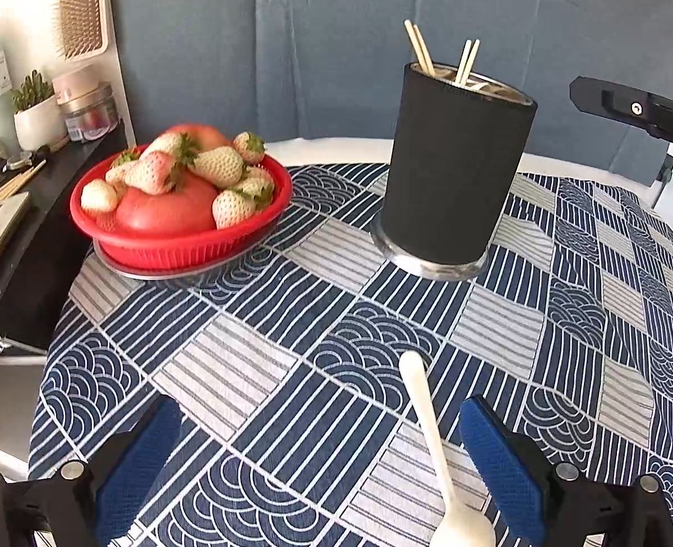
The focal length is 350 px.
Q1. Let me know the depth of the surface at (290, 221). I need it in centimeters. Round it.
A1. 33 cm from the camera.

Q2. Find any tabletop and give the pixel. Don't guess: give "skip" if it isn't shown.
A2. (263, 294)

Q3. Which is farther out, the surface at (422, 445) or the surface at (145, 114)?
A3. That's the surface at (145, 114).

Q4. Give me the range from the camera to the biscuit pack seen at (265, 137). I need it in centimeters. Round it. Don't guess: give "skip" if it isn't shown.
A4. skip

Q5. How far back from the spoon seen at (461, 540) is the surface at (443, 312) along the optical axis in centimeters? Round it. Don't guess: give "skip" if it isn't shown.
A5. 13 cm.

